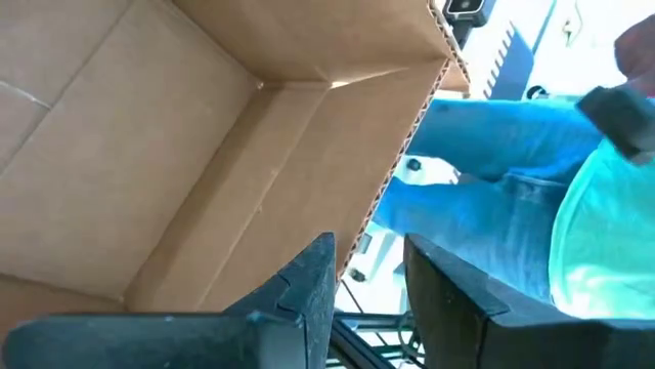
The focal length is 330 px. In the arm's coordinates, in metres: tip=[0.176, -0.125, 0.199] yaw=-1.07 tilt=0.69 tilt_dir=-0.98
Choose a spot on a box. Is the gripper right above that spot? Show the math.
Box: pixel (208, 117)
Spot straight below the gripper: (182, 156)
Gap right in the picture ≈ 0.023 m
Gap up in the picture ≈ 0.029 m
Picture right, in the arm's axes = (cos(yaw), sin(yaw)) = (cos(-1.07), sin(-1.07)) = (0.480, -0.877)
Picture up, in the arm's axes = (-sin(yaw), cos(yaw)) = (0.877, 0.480)
Move = gap right × picture right + gap up × picture up = 0.023 × (0.480, -0.877) + 0.029 × (0.877, 0.480) = (0.036, -0.006) m
Target = tip + move = (0.176, -0.125) + (0.036, -0.006) = (0.212, -0.131) m
Length of the move = √(0.036² + (-0.006)²) = 0.036 m
Lined up (within 0.02 m)? 0.036 ≥ 0.02, so no
